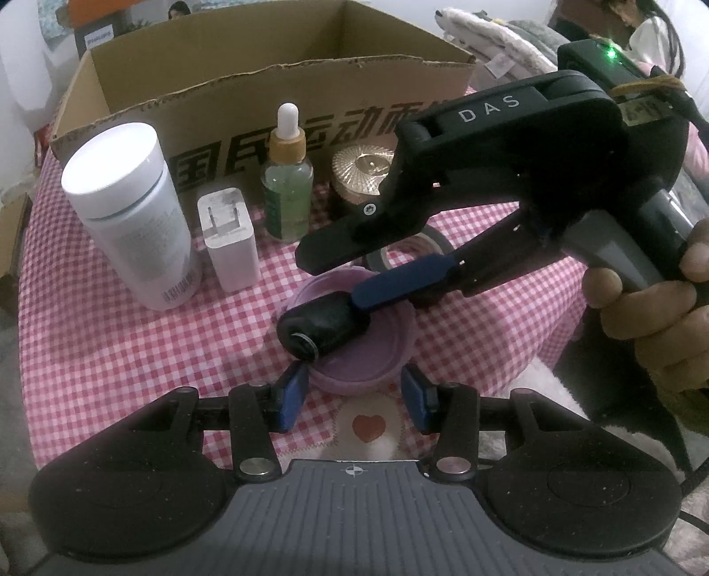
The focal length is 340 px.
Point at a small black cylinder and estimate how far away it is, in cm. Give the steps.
Pixel: (323, 325)
Endpoints: (282, 345), (357, 307)
Size in pixels = sqrt((357 - 282)**2 + (345 - 307)**2) = 84 px
Physical size ~ 4.2 cm
Distance = focal length * physical size / size in pixels = 340 * 4.2 / 84 = 17.0 cm
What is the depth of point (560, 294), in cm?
24.3
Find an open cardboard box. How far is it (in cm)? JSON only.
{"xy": [275, 58], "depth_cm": 32.0}
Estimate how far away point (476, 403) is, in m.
0.089
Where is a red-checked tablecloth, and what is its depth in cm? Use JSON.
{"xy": [111, 346], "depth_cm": 17.4}
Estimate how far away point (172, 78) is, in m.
0.268
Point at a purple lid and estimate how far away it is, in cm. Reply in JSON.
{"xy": [367, 359], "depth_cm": 17.2}
